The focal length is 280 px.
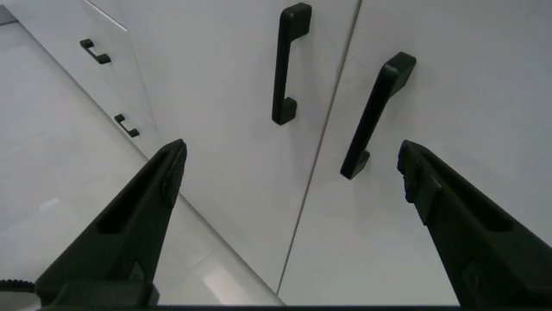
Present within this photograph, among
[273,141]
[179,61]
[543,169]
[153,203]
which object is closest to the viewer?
[153,203]

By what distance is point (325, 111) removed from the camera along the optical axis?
0.227m

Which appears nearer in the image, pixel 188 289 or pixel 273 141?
pixel 273 141

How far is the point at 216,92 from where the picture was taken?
336mm

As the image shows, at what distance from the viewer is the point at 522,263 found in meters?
0.065

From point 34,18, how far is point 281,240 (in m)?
1.227

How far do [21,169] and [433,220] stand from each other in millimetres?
1186

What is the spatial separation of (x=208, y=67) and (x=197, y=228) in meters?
0.581

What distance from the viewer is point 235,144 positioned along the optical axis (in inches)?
14.63

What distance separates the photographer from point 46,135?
3.275ft

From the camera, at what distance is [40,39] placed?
1.179 m

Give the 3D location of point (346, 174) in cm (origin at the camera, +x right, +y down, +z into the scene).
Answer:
(5.4, 1.4, 21.1)

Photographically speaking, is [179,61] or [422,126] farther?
[179,61]

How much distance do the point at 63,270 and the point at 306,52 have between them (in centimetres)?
19.4

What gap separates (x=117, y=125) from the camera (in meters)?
1.019

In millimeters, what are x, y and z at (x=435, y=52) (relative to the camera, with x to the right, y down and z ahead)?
(86, -55, 148)

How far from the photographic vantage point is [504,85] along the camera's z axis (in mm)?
134

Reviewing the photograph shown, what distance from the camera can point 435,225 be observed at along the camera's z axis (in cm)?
9.7

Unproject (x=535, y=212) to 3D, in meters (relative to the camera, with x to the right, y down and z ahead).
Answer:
(0.142, 0.031, 0.151)

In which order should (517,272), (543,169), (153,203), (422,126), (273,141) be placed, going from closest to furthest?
1. (517,272)
2. (153,203)
3. (543,169)
4. (422,126)
5. (273,141)

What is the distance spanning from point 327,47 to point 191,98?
253 millimetres

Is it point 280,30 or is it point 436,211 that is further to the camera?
point 280,30

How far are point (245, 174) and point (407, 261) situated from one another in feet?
0.745
